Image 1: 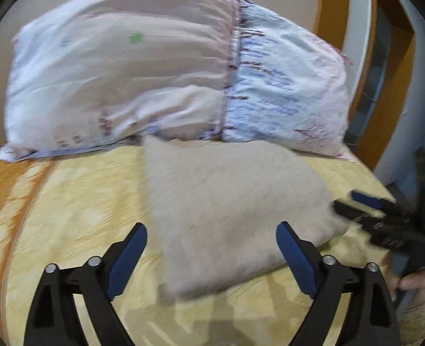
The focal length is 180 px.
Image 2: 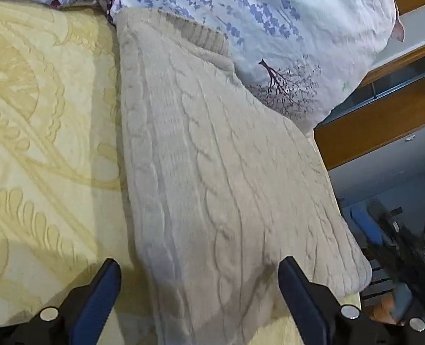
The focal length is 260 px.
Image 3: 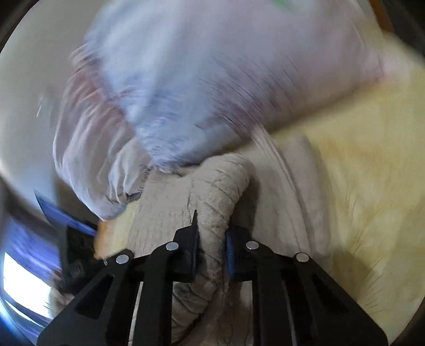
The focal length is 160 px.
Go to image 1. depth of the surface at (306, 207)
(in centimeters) Roughly 19.8 centimeters.
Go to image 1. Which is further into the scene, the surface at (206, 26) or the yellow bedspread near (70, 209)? The surface at (206, 26) is farther.
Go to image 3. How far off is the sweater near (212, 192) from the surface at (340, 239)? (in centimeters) I get 10.9 centimeters.
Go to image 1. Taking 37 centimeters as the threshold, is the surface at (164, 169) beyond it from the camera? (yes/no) No.
